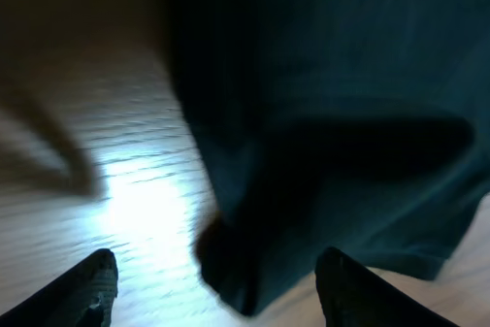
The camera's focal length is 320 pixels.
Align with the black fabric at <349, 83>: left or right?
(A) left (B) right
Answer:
(B) right
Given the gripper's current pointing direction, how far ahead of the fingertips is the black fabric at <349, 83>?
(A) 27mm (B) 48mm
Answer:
(B) 48mm
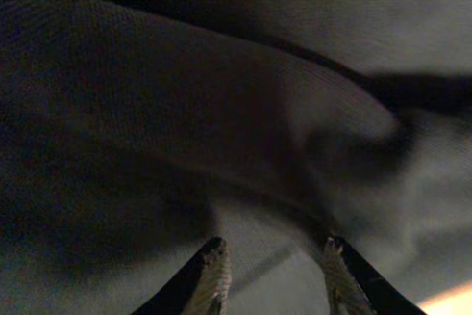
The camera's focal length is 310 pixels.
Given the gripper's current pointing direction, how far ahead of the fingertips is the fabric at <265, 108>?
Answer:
22mm
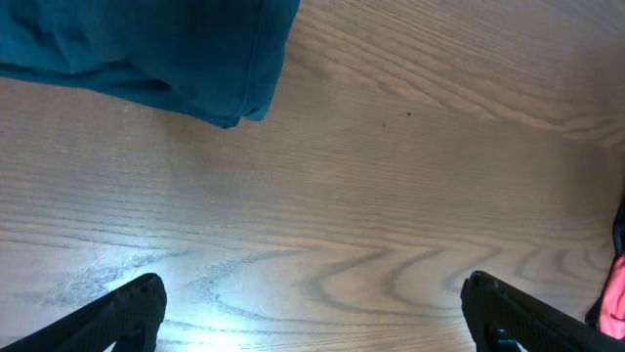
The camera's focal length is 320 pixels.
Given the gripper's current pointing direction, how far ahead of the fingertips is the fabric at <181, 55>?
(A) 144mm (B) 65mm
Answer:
(A) 144mm
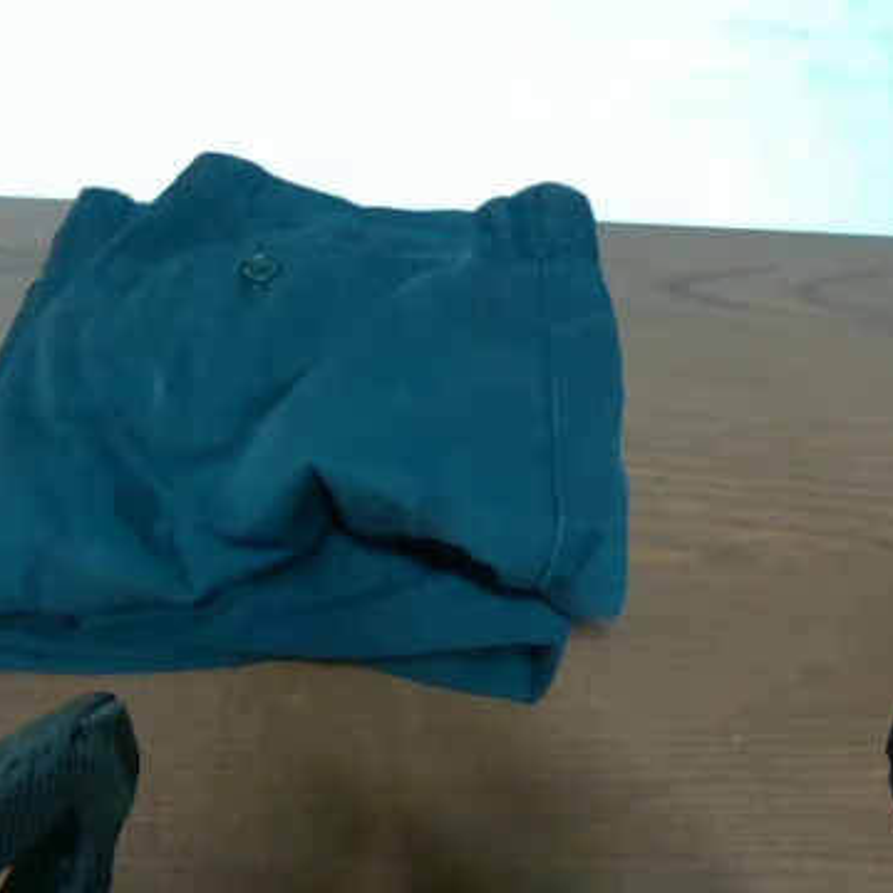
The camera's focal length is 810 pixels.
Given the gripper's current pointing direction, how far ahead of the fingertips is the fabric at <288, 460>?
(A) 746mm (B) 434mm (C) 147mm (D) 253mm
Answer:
(C) 147mm
